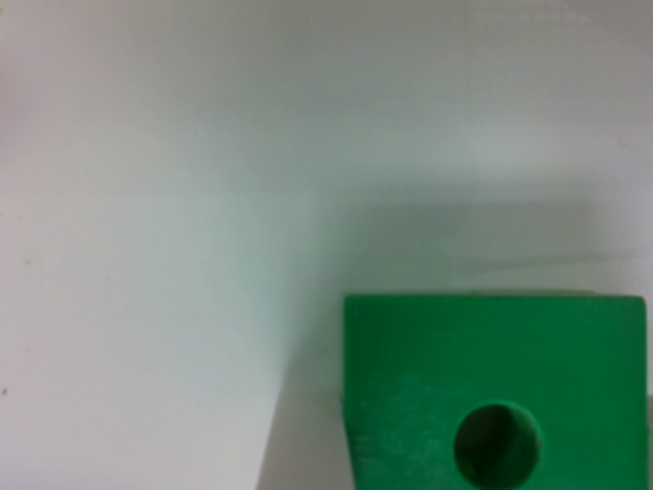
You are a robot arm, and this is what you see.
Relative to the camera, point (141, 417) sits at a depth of 15.2 centimetres.
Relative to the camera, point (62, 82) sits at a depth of 15.3 centimetres.
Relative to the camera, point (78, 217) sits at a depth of 15.3 centimetres.
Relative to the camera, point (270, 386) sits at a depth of 15.3 centimetres.
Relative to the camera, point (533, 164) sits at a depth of 15.7 centimetres.
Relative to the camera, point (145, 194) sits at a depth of 15.3 centimetres.
